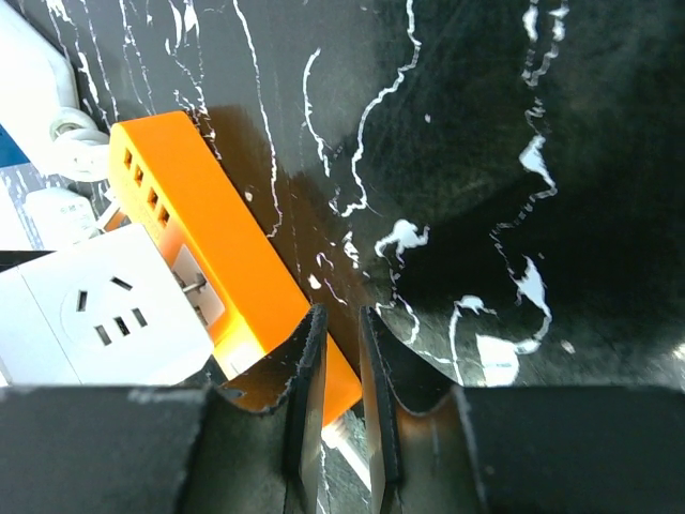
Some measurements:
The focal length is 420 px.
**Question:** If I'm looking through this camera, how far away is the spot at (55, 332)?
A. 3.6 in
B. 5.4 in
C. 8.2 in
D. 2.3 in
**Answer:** B

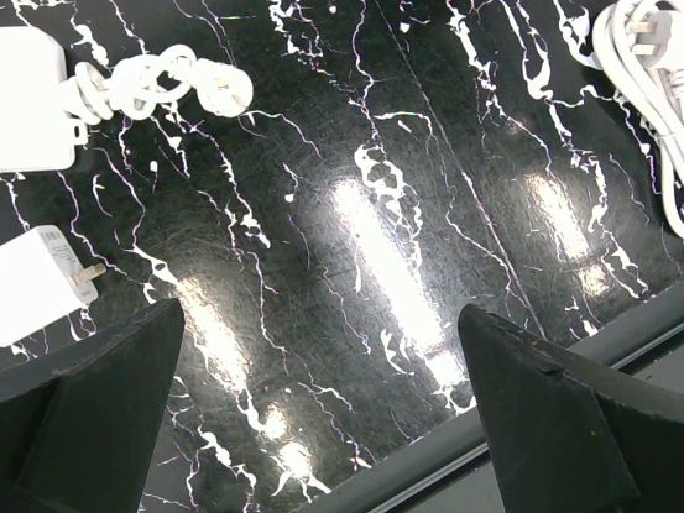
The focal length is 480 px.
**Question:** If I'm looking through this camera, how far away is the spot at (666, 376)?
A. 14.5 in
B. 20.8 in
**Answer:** A

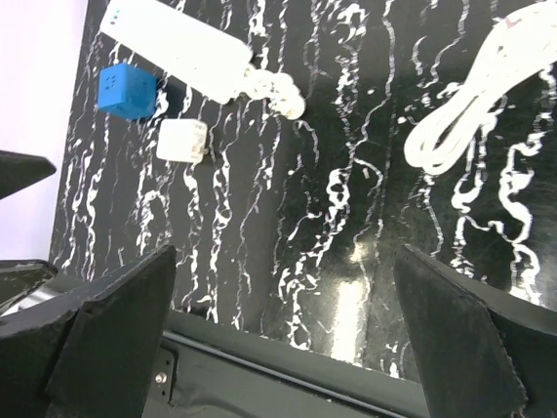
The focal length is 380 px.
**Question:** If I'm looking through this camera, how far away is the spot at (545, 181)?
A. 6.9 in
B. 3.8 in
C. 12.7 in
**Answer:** C

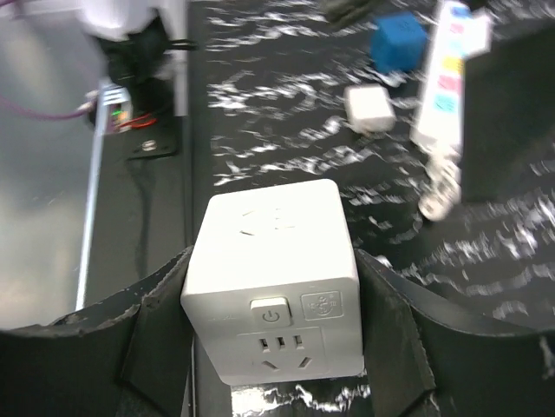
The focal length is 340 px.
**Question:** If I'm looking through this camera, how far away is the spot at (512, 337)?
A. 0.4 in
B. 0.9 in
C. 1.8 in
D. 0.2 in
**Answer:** C

